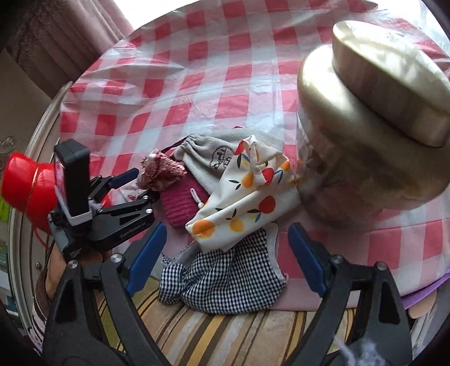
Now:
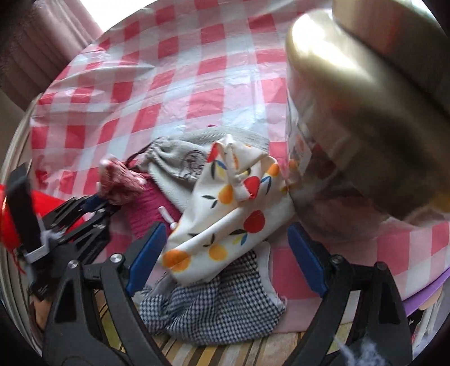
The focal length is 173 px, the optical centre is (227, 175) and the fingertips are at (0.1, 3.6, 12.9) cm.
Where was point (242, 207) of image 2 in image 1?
[259, 191]
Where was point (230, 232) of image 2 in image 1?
[248, 210]
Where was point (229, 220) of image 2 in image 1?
[248, 200]
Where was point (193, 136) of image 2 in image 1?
[222, 134]
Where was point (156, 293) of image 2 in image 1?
[178, 262]
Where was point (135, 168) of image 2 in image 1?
[172, 157]
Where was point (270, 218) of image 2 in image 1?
[280, 203]
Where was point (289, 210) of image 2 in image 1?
[296, 199]
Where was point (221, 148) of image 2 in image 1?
[246, 145]
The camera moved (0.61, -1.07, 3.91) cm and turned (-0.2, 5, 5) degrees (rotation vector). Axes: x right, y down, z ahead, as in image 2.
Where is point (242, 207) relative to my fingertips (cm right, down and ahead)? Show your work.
Same point in image 1: (259, 191)
Lens distortion: small
Without the rotation = (259, 191) rotated by (0.2, -5, -5) degrees = (245, 188)
Parallax in y = 188 - 207 = -19 px
Pixels from centre = 188 - 175 = 13 px
Depth = (focal length * move down - pixels from centre * move ahead) / parallax = (173 * (-1.07) - 13 * 3.91) / (-19) = (-185.11 - 50.83) / (-19) = -235.94 / (-19) = 12.4 cm
Right of the camera = (x - centre x) * depth / focal length = (242 - 227) * 12.4 / 173 = 1.1 cm
Down from the camera = (y - centre y) * depth / focal length = (207 - 175) * 12.4 / 173 = 2.3 cm
Offset = (right, down, depth) - fingertips = (1.1, 2.3, 12.4) - (0.1, 3.6, 12.9) = (1.0, -1.3, -0.5) cm
Between the fingers? maybe
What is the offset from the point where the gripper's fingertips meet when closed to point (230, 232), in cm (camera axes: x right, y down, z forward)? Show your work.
Same point in image 1: (248, 210)
Lens distortion: small
Without the rotation = (248, 210) rotated by (0.2, -5, -5) degrees = (236, 208)
Parallax in y = 208 - 232 = -24 px
Pixels from centre = 208 - 175 = 33 px
Depth = (focal length * move down - pixels from centre * move ahead) / parallax = (173 * (-1.07) - 33 * 3.91) / (-24) = (-185.11 - 129.03) / (-24) = -314.14 / (-24) = 13.1 cm
Right of the camera = (x - centre x) * depth / focal length = (230 - 227) * 13.1 / 173 = 0.2 cm
Down from the camera = (y - centre y) * depth / focal length = (232 - 175) * 13.1 / 173 = 4.3 cm
Offset = (right, down, depth) - fingertips = (0.2, 4.3, 13.1) - (0.1, 3.6, 12.9) = (0.1, 0.7, 0.2) cm
Between the fingers? yes
